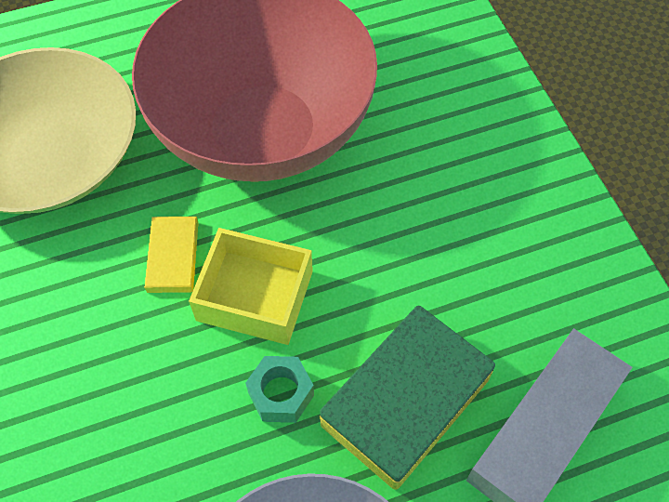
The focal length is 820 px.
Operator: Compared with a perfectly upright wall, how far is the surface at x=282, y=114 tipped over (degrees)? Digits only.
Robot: 90
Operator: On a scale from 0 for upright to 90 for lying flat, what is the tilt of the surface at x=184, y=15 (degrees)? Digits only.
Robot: 12
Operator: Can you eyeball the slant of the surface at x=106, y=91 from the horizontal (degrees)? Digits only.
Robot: 54
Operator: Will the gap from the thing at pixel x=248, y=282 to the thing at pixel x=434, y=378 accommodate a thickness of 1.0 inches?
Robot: Yep
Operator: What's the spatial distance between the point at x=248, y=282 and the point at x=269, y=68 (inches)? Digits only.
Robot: 7.6
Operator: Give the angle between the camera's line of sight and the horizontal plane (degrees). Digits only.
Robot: 61
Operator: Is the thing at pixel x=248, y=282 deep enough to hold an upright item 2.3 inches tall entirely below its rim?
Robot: Nope
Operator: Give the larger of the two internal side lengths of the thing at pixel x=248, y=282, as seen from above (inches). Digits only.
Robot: 2.4
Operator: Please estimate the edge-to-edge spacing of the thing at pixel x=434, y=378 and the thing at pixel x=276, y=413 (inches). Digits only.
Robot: 0.5
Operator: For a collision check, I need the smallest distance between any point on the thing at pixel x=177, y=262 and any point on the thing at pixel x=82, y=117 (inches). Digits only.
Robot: 1.7
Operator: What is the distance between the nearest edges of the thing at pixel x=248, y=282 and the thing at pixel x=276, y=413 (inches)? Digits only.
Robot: 0.7
